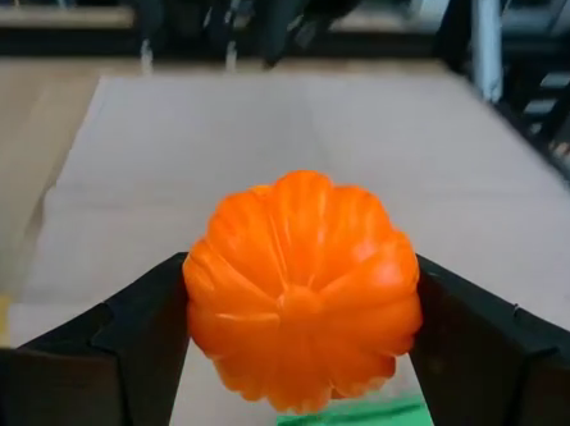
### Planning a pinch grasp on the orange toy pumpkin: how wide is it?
48mm

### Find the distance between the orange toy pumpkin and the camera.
75mm

